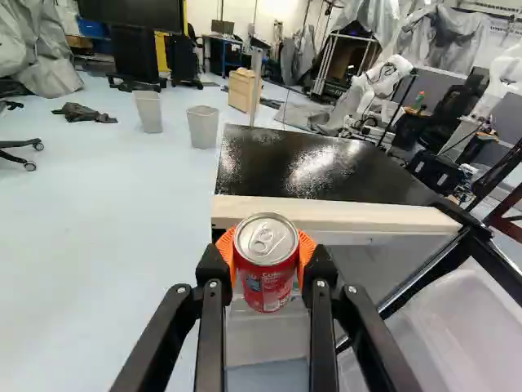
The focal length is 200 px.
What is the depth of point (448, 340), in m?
0.334
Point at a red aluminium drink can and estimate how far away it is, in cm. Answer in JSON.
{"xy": [265, 237], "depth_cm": 17.1}
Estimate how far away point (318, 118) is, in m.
3.662
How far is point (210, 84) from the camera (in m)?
4.971
